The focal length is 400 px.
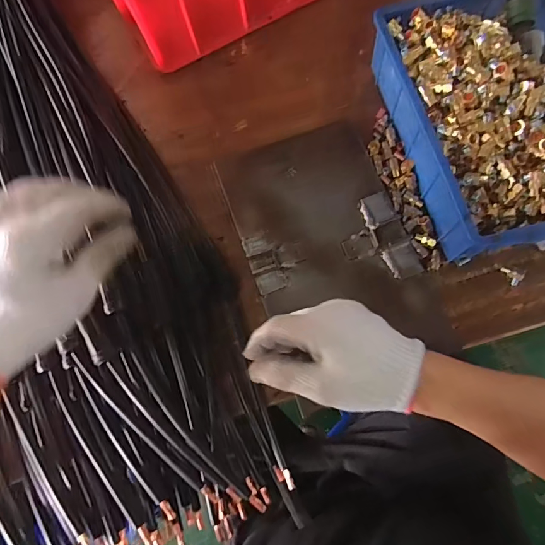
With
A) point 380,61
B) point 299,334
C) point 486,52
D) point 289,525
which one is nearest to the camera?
point 299,334

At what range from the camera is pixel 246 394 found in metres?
0.420

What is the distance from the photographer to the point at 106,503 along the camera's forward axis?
0.396m

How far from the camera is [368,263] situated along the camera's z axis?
1.408 feet

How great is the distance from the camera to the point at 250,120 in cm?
49.6

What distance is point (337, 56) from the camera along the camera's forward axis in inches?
20.12

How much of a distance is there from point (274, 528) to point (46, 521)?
287 mm

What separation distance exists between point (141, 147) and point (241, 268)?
0.625ft

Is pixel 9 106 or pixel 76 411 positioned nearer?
pixel 76 411

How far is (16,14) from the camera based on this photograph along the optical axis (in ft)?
1.630

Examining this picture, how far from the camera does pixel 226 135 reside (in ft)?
1.625

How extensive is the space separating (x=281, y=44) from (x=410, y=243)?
313 mm

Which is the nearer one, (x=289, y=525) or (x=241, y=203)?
(x=241, y=203)

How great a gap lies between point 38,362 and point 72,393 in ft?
0.139

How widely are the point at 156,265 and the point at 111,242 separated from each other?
3.85 inches

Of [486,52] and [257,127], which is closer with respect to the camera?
[486,52]

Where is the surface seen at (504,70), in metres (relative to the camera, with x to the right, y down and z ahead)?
(0.224, -0.194, 0.365)

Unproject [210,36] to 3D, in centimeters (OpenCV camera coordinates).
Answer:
(-7.6, -29.5, 50.5)

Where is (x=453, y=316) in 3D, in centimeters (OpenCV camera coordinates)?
(19.9, 4.9, 42.3)

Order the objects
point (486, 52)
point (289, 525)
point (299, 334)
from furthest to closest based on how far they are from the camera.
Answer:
point (289, 525) → point (486, 52) → point (299, 334)

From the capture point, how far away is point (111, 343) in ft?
1.231

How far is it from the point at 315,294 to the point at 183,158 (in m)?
0.233

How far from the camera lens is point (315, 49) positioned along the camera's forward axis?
515 millimetres
